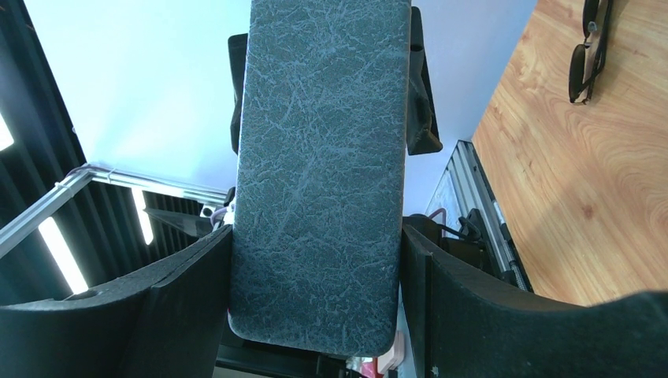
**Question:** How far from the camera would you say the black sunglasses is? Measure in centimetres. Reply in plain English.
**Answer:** Looks like 35.4 cm.

